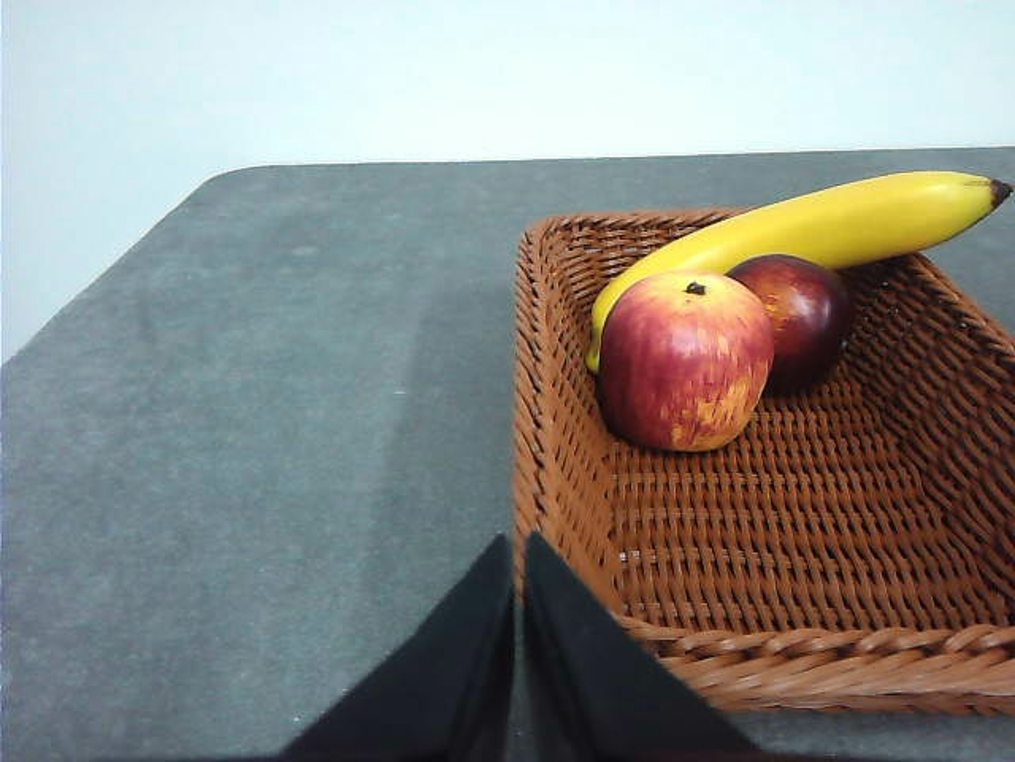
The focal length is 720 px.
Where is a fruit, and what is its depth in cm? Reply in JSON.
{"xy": [685, 369], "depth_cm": 27.6}
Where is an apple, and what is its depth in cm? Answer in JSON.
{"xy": [804, 297], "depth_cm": 32.2}
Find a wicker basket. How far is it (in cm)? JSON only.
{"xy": [819, 562], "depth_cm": 26.2}
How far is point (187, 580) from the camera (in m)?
0.27
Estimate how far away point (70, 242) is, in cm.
74.0
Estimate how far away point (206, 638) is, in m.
0.25
